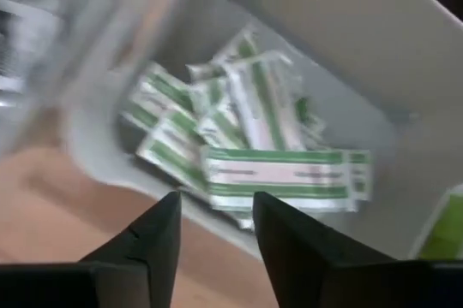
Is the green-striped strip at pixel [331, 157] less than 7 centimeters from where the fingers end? nope
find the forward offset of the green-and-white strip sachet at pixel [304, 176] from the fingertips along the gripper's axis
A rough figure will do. about 5 centimeters
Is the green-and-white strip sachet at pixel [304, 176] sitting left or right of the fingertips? right
